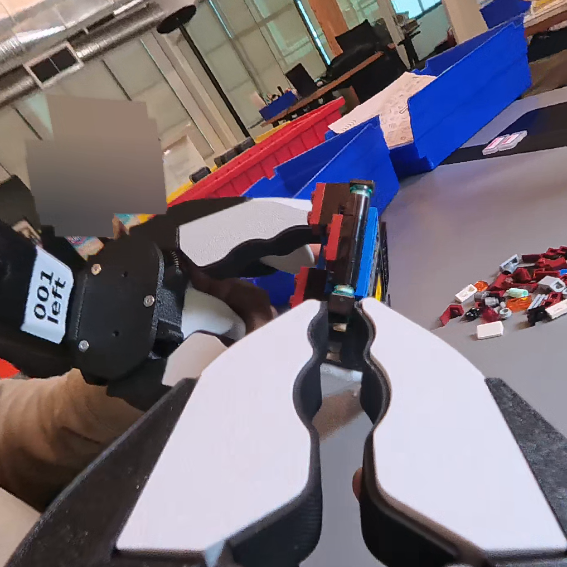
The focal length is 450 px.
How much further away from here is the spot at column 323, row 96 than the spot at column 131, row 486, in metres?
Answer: 3.324m.
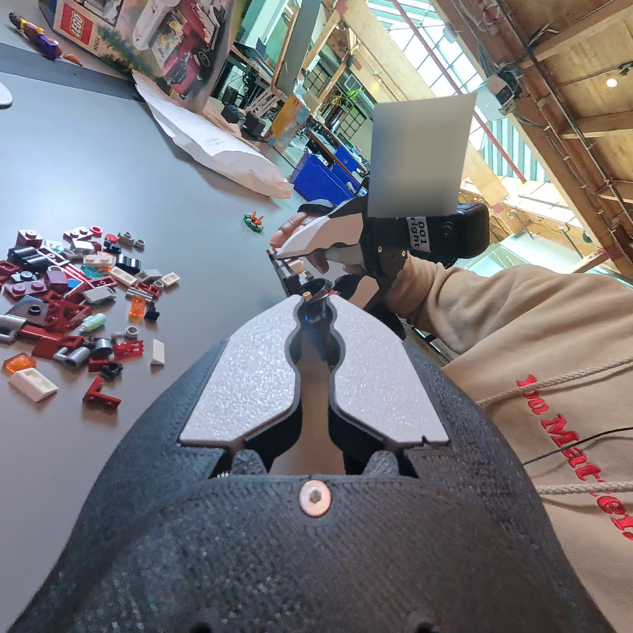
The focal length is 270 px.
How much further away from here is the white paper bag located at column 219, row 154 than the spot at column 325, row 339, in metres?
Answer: 0.243m.
